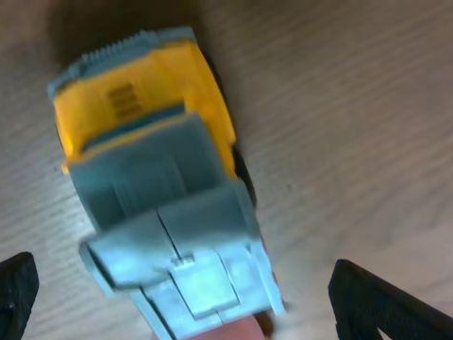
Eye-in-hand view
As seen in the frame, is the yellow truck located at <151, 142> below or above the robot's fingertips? above
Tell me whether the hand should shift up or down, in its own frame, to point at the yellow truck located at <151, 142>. up
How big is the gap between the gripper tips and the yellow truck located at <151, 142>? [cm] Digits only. 4
